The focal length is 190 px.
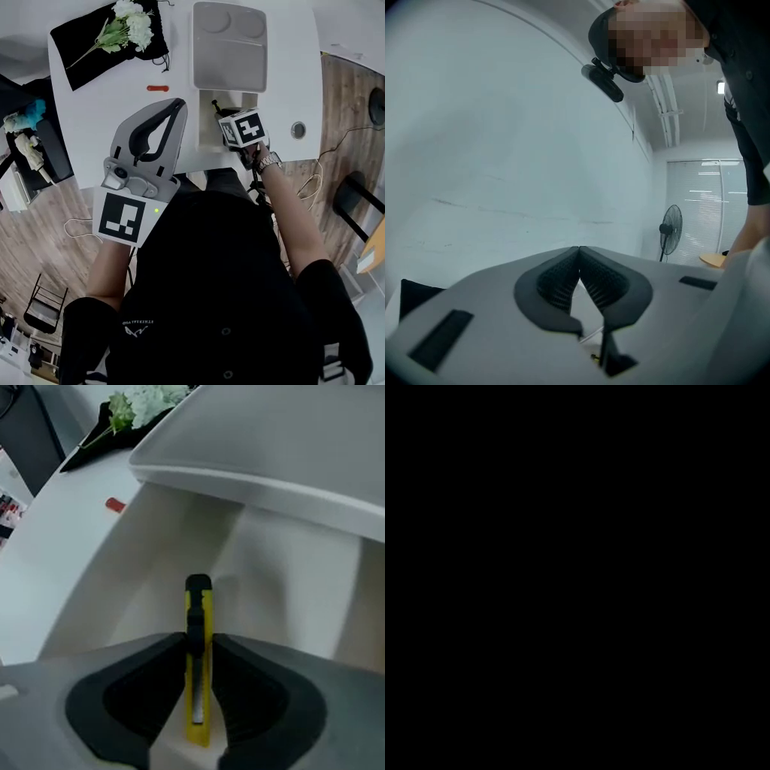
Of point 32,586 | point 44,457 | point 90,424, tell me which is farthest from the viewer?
point 44,457

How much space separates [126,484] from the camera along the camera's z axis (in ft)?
0.789

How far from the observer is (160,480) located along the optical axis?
95 mm

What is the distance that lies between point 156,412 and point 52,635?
281 mm

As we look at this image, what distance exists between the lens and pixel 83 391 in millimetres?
344

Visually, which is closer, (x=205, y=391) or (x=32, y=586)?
(x=205, y=391)

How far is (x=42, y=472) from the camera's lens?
1.968 feet

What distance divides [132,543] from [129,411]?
26.0 cm

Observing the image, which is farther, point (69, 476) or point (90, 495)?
point (69, 476)

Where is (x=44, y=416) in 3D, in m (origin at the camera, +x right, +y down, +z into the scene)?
(-0.468, -0.462, 0.377)

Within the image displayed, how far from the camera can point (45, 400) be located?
40.8 centimetres

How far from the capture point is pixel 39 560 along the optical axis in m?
0.267

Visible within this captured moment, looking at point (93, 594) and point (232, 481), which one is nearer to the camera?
point (232, 481)

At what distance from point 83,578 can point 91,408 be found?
0.627 m

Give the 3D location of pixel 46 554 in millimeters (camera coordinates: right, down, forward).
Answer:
(-228, -28, 263)

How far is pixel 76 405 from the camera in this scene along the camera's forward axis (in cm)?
40.1

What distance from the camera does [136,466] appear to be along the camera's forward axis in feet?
0.315

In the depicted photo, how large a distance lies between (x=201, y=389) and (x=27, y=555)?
37.1 centimetres

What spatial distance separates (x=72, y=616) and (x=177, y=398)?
309 millimetres

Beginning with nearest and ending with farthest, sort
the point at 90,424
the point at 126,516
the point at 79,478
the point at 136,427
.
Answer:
the point at 126,516, the point at 136,427, the point at 79,478, the point at 90,424

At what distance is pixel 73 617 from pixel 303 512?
12.8 centimetres

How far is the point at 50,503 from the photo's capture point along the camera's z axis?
31.6 cm

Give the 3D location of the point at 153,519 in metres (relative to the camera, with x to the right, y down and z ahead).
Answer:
(-0.026, -0.037, 0.122)
